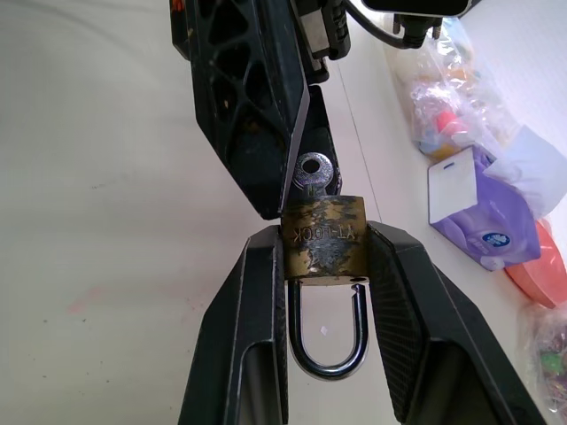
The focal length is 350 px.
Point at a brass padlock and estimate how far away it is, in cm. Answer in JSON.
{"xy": [323, 227], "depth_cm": 9.3}
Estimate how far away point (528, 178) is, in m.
0.34
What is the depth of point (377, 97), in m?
0.44
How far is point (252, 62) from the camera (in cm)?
7.8
